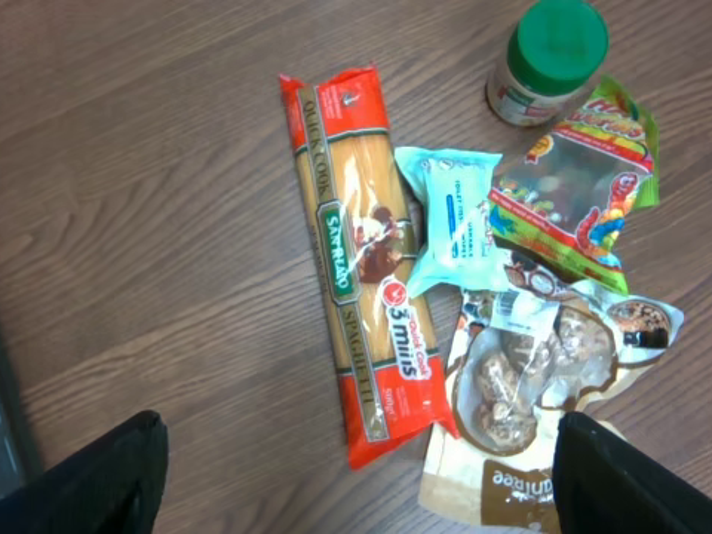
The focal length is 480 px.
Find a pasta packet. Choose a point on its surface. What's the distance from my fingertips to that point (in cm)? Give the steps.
Where the fingertips would meet: at (348, 438), depth ≈ 9.5 cm
Pasta packet: at (389, 364), depth ≈ 35.6 cm
Forward = object depth − fingertip depth = 35.6 − 9.5 = 26.1 cm
Right of the fingertips ≈ 2.8 cm
Down from the fingertips ≈ 3.7 cm
Total distance = √(forward² + right² + down²) = √(26.1² + 2.8² + 3.7²) = 26.5 cm
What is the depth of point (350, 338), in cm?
36.5
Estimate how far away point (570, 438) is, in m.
0.089
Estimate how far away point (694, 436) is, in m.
0.388
